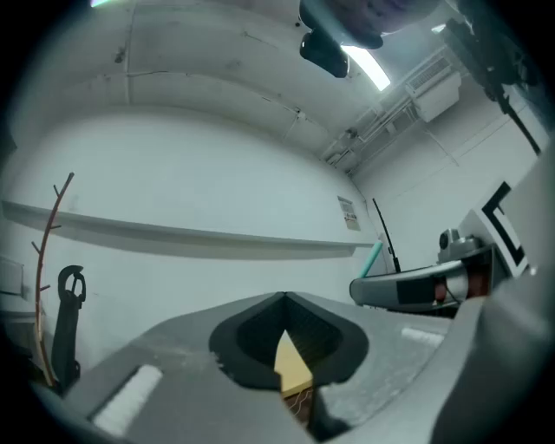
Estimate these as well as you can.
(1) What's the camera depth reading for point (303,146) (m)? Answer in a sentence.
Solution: I'd estimate 1.98 m.
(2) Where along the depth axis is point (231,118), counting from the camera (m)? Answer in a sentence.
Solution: The depth is 1.44 m.
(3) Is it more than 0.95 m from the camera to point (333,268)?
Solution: yes
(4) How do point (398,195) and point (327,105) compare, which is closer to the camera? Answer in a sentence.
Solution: That would be point (327,105).
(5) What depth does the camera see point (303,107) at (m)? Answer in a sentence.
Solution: That's 1.36 m.
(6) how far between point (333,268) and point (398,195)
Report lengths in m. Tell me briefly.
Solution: Looks like 1.67 m.
